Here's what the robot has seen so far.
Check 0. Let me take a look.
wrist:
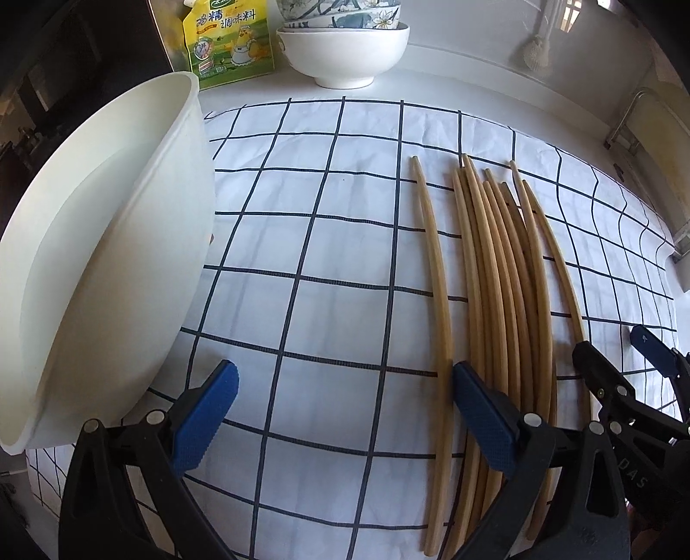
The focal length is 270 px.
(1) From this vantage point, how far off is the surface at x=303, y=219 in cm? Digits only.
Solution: 14.6
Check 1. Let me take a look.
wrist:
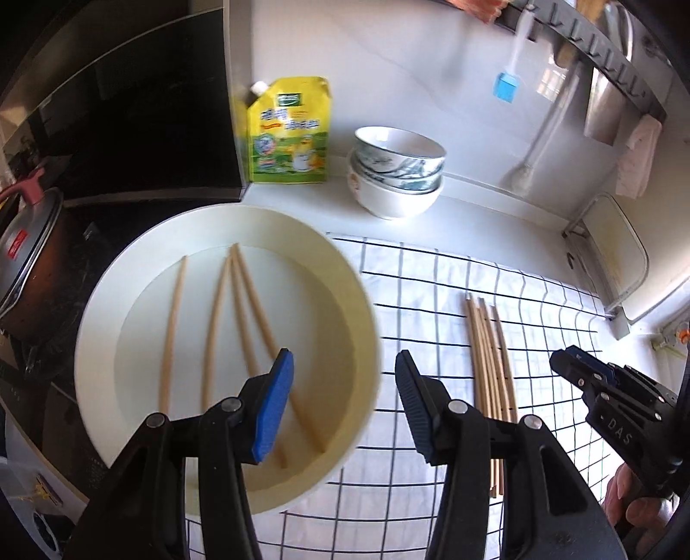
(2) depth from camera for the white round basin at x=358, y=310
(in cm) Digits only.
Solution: 22.4
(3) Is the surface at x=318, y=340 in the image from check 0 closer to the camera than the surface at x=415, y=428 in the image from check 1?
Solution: no
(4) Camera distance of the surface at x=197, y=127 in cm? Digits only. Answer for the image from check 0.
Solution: 9.0
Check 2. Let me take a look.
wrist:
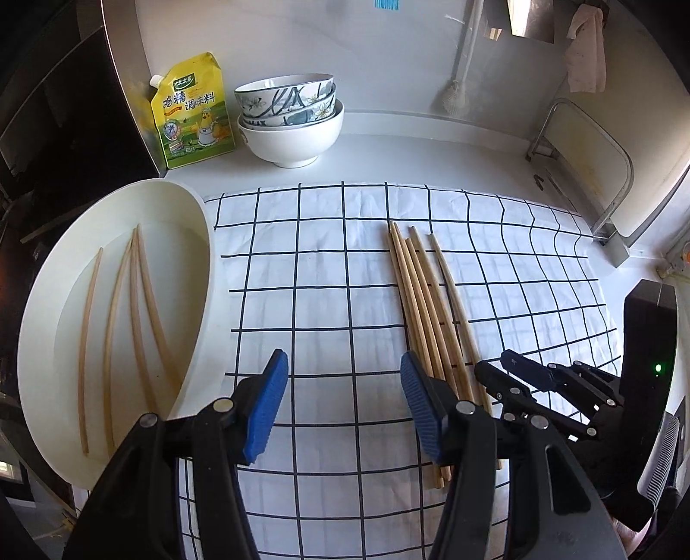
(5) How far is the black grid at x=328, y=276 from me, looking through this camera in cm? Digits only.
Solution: 23.7
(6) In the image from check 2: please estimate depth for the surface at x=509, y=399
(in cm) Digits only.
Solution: 12.8
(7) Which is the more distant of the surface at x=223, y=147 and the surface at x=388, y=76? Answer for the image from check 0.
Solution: surface at x=388, y=76
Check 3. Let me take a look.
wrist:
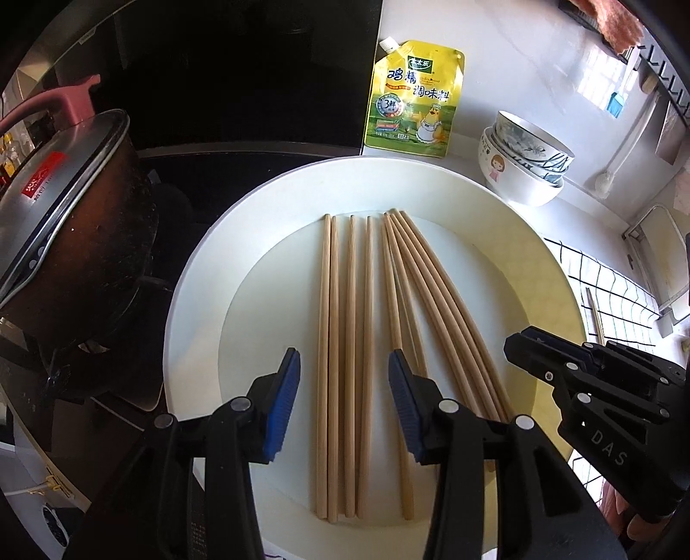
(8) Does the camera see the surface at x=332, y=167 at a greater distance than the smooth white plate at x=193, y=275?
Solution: yes
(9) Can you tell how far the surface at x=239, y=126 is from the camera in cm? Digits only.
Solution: 29.2
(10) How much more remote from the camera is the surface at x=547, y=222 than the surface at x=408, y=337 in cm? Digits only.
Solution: 13.0
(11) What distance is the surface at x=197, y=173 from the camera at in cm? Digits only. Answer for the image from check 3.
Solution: 29.3
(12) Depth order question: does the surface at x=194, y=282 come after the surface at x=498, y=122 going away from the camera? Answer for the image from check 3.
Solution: no
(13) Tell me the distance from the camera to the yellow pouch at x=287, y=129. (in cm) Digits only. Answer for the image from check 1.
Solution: 33.8
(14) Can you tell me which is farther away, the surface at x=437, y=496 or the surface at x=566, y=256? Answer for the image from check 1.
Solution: surface at x=566, y=256
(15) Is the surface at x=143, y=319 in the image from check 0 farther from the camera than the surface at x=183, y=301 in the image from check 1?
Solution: no
